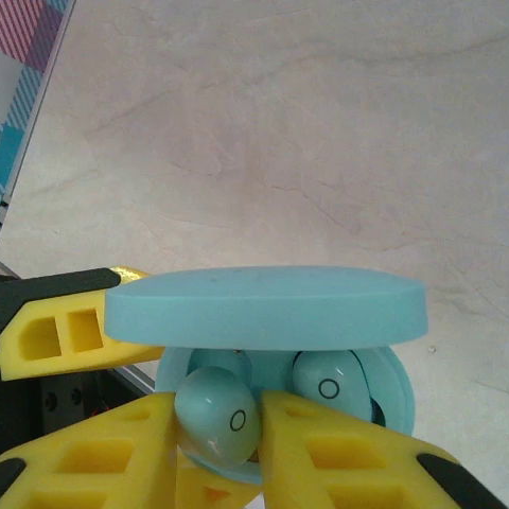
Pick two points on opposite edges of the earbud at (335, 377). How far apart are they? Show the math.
True size ≈ 1.6 cm
Endpoints: (294, 362), (369, 390)
Size in the image = sqrt((369 - 294)^2 + (390 - 362)^2) = 80 px
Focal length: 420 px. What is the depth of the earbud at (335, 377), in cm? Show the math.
Distance = focal length * true size / size in the image = 420 * 1.6 / 80 = 8.4 cm
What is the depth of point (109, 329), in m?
0.074
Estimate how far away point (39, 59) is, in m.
0.587
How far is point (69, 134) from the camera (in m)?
0.504
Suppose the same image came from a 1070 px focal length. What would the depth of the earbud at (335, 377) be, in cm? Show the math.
Distance = focal length * true size / size in the image = 1070 * 1.6 / 80 = 21.4 cm
